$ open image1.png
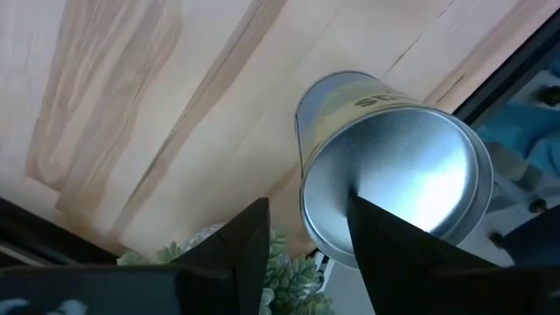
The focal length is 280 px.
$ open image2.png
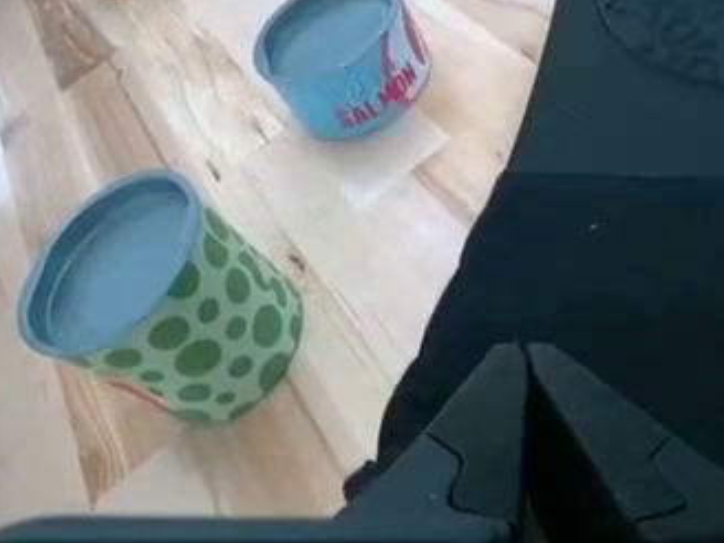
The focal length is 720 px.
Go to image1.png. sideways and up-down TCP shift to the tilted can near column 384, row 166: right by 1.0 inches, up by 0.7 inches
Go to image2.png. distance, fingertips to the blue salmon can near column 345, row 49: 8.3 inches
